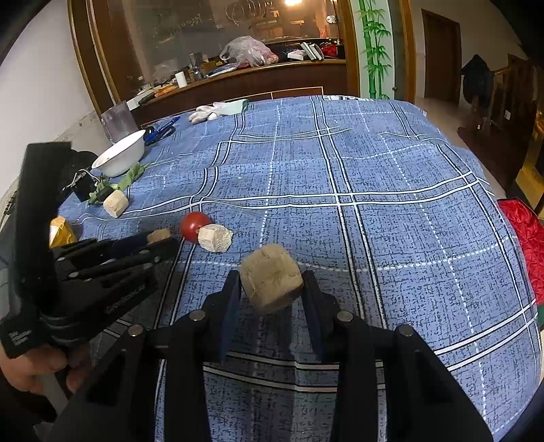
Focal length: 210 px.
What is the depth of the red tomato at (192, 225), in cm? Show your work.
Physical size ≈ 2.7 cm
Endpoints: (184, 238), (203, 212)
Apparent size = √((203 - 184)² + (238 - 212)²) = 32 px
Distance = focal length × physical size / apparent size = 210 × 2.7 / 32 = 17.7 cm
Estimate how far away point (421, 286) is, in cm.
11.1
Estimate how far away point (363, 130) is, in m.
0.26
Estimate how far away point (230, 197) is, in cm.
21.4
